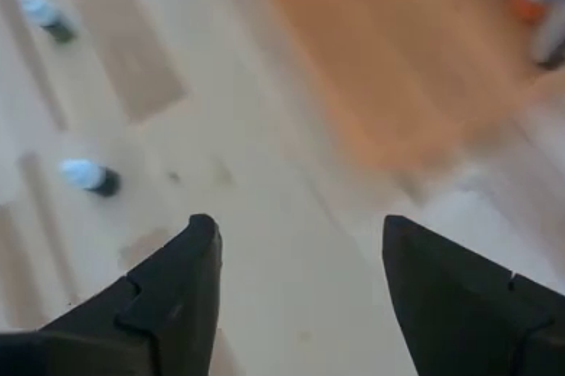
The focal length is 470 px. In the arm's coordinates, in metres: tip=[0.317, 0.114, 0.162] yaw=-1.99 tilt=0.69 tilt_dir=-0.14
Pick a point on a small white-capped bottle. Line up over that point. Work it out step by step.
Small white-capped bottle: pixel (87, 175)
Where the gripper would land: (342, 270)
Gap right in the picture ≈ -0.149 m
Gap up in the picture ≈ 0.055 m
Picture right, in the arm's axes = (cos(yaw), sin(yaw)) = (cos(-1.99), sin(-1.99)) = (-0.407, -0.913)
Picture up, in the arm's axes = (-sin(yaw), cos(yaw)) = (0.913, -0.407)
Move = gap right × picture right + gap up × picture up = -0.149 × (-0.407, -0.913) + 0.055 × (0.913, -0.407) = (0.111, 0.114) m
Target = tip + move = (0.317, 0.114) + (0.111, 0.114) = (0.428, 0.228) m
Length of the move = √(0.111² + 0.114²) = 0.159 m
Lined up before the move (within 0.02 m)? 0.159 ≥ 0.02, so no
